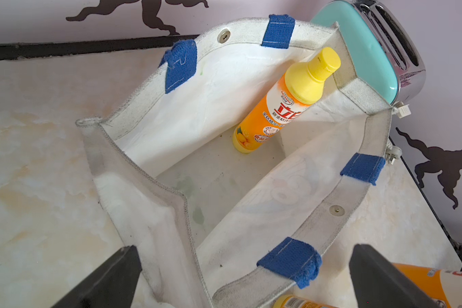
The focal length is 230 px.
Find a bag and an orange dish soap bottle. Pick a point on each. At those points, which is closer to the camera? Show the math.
Bag: pixel (214, 210), depth ≈ 38.3 cm
Orange dish soap bottle: pixel (296, 90), depth ≈ 28.4 cm
Comparison: 28.4 < 38.3
Answer: orange dish soap bottle
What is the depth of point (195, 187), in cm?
38.3
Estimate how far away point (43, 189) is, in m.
0.30
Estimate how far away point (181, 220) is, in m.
0.14
